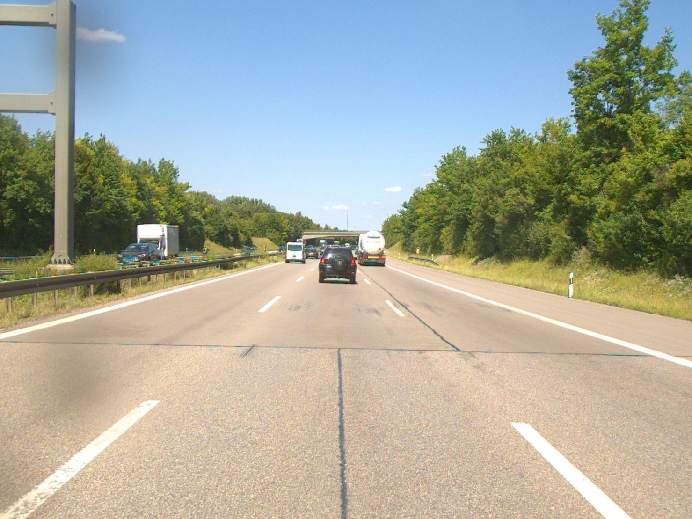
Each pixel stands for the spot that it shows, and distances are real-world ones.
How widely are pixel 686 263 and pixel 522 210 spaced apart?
2743 cm

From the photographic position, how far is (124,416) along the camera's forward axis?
667cm

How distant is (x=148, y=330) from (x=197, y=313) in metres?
3.38

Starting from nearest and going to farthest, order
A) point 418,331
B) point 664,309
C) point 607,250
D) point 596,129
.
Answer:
point 418,331, point 664,309, point 607,250, point 596,129

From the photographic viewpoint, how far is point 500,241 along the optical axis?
2430 inches

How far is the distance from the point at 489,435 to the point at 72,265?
1773 cm

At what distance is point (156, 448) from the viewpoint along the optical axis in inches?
224

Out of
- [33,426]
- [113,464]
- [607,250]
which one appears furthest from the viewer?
[607,250]

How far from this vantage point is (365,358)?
34.2 ft

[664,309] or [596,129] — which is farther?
[596,129]

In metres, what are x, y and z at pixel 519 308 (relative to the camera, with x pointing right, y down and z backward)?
(4.87, 1.32, -21.16)

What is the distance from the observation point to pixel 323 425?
655cm

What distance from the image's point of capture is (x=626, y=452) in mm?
5759

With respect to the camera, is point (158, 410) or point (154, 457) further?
point (158, 410)

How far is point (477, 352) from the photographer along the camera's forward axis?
11213mm

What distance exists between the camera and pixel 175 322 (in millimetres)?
14904

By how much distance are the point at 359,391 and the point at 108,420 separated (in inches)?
106

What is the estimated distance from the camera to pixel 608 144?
4603cm

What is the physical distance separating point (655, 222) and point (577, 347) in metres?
23.6

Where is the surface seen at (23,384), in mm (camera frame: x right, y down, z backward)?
(-3476, 1286, -8189)

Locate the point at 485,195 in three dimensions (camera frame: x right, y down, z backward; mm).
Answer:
(11834, -5123, -63745)

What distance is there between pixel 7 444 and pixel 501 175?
202 ft
